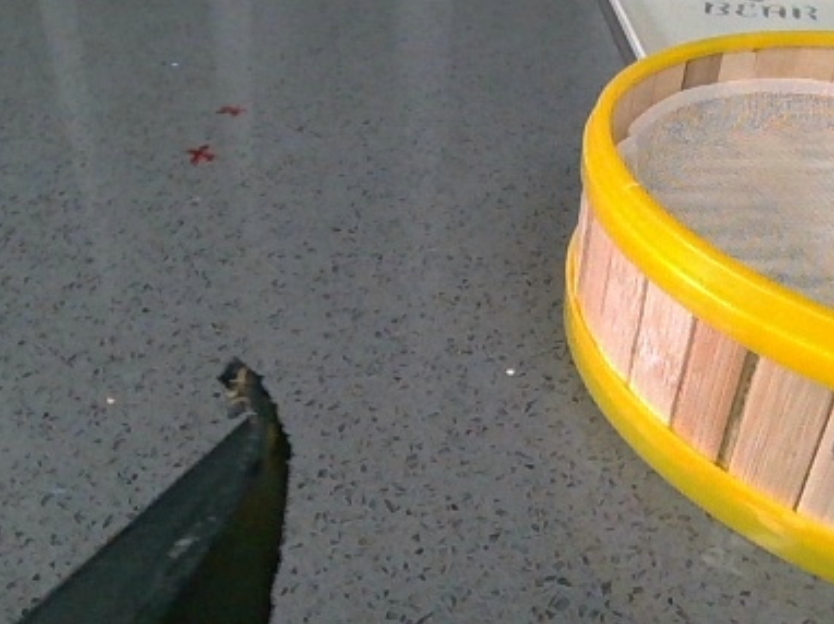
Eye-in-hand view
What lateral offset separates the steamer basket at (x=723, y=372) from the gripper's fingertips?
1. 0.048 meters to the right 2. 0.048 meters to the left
1.

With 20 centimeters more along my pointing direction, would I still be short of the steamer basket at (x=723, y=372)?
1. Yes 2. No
2.

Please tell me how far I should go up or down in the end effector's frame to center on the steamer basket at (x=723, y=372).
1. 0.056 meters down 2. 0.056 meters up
1.

